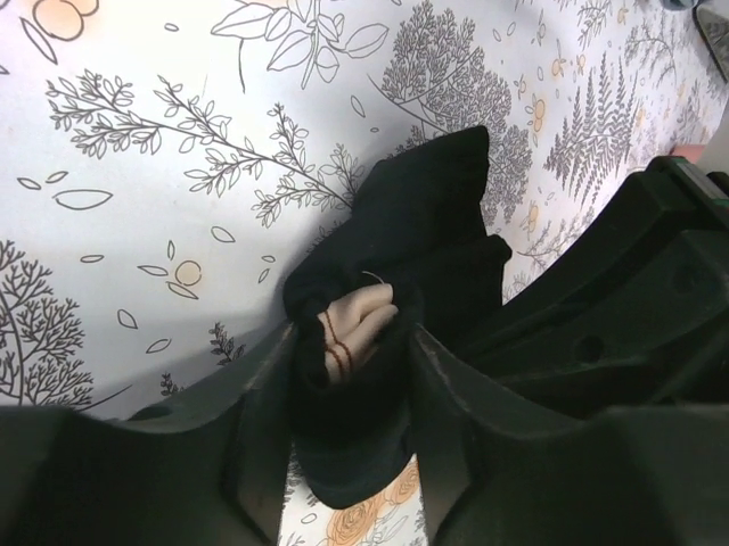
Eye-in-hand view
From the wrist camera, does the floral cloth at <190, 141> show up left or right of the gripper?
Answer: Left.
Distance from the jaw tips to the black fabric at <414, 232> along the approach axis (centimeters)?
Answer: 3.5 cm along the approach axis.
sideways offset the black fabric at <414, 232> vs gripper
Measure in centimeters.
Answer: Should be 2.2 cm to the right.
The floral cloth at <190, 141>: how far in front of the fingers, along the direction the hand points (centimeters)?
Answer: Around 1.6 cm to go.
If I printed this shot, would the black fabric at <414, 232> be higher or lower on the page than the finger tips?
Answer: The black fabric at <414, 232> is higher in the shot.
